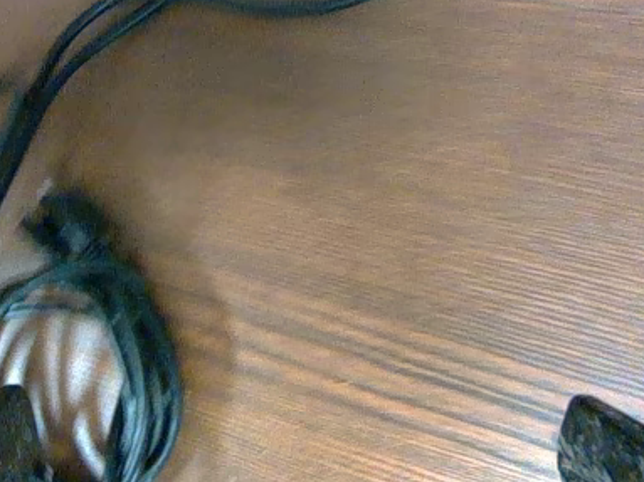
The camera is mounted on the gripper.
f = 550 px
Q1. Could you estimate how far point column 163, row 111 is from the camera?
A1. Maybe 9.4 in.

Q2. Which sits further from the lens, point column 629, row 452 or point column 575, row 71?
A2. point column 575, row 71

Q3. From where this photo was taken, how far away is point column 527, row 412?
A3. The depth is 8.1 in.

Q4. What depth does the camera see point column 29, row 237 at?
A4. About 9.8 in.

Q5. Tell me how far into the scene point column 86, row 246 sits, measured from the camera.
A5. I'd estimate 9.3 in.

Q6. How far is point column 86, row 246 to point column 328, row 207?
A6. Around 4.3 in.

Q7. Give the 3D distance separating point column 527, row 412 and point column 163, row 111.
A7. Around 7.5 in, point to point.

